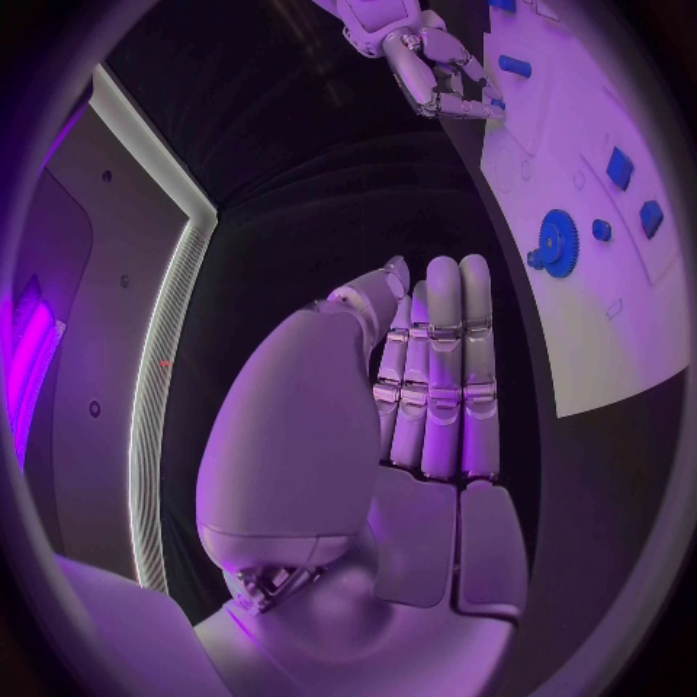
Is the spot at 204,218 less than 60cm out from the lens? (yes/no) No
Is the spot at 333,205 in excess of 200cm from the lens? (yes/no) No
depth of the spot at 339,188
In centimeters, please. 76.6cm
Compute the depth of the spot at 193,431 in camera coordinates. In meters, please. 0.734m
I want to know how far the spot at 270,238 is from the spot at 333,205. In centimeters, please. 34.6cm
